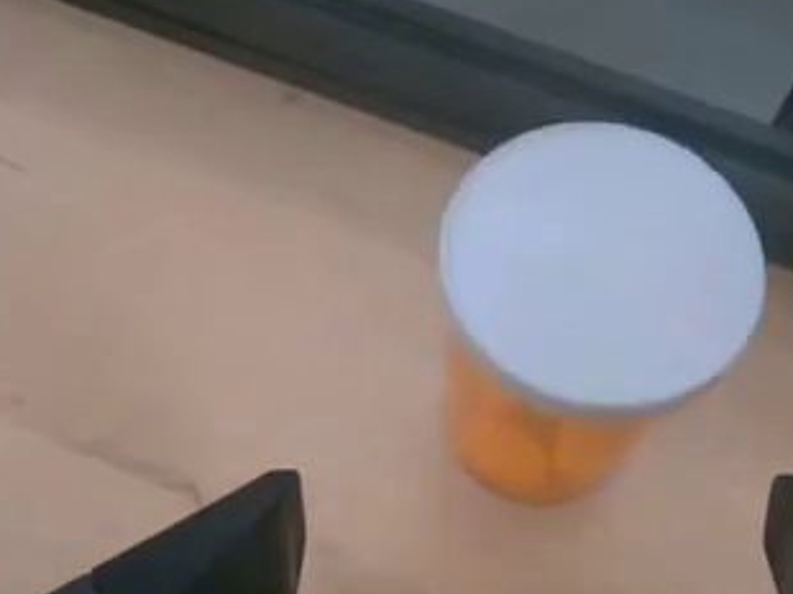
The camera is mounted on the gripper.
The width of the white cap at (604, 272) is 4.4 cm.
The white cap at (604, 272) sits 11.3 cm from the camera.
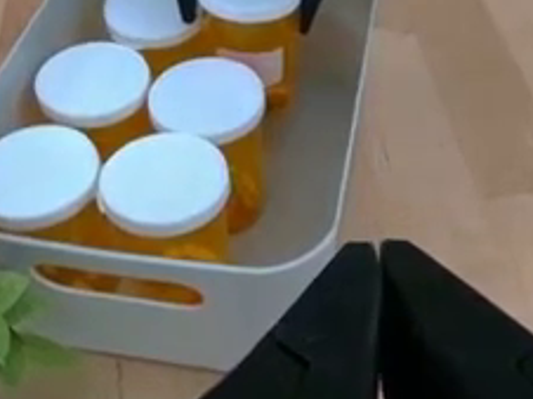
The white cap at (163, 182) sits 24.6 cm from the camera.
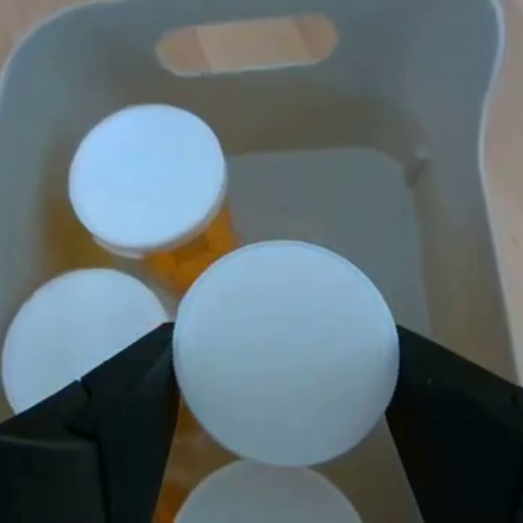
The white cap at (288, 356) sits 9.0 cm from the camera.
